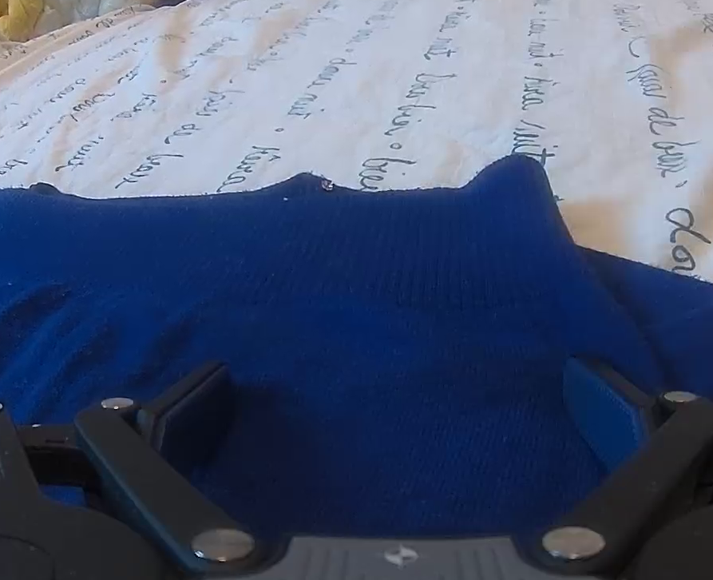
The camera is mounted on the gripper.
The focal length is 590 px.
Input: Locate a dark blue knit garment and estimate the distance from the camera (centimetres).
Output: (281, 302), 16.6 centimetres
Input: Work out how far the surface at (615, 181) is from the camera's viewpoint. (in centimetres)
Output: roughly 22.9 centimetres
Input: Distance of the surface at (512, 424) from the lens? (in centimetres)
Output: roughly 12.7 centimetres
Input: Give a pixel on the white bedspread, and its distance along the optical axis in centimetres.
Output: (688, 78), 29.1 centimetres
